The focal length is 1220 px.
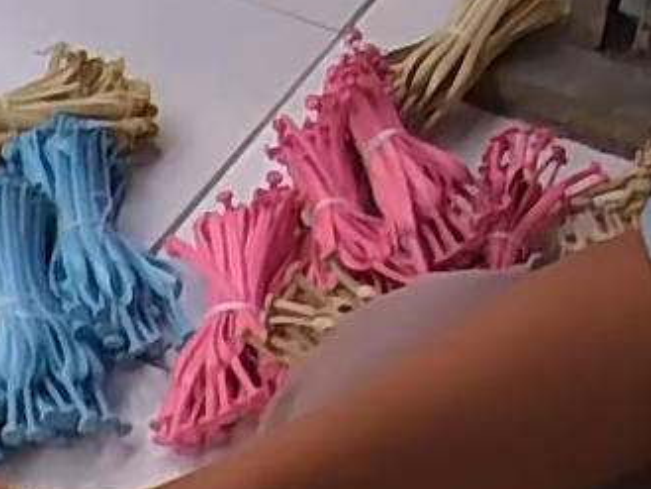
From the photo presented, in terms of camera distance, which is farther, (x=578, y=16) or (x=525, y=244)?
(x=578, y=16)

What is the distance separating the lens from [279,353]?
2.564ft

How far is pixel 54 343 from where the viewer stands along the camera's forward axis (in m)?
0.800

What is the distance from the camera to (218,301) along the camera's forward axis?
862 mm

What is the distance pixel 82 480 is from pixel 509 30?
1.577 feet

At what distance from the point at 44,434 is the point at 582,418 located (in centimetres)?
50.1

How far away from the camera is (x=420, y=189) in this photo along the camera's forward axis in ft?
2.882

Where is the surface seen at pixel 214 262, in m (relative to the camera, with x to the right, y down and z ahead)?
(-0.079, 0.012, 0.873)

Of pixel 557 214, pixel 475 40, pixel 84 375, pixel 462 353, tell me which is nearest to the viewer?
pixel 462 353

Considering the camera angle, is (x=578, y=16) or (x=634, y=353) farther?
(x=578, y=16)

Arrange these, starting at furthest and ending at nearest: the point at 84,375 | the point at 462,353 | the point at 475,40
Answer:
the point at 475,40 → the point at 84,375 → the point at 462,353

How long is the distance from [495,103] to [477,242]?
7.52 inches

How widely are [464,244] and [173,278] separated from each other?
0.208 meters

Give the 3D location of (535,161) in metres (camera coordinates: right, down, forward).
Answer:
(0.156, -0.062, 0.899)

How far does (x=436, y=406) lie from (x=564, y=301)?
0.051 m

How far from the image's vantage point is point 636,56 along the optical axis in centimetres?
98.4

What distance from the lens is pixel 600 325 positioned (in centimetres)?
33.8

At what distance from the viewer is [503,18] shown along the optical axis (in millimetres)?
977

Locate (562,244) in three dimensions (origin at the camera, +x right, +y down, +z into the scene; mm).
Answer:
(174, 0, 887)

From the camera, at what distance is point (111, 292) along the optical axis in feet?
2.721

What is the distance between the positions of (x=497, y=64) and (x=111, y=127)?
314mm

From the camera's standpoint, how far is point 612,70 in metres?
0.994
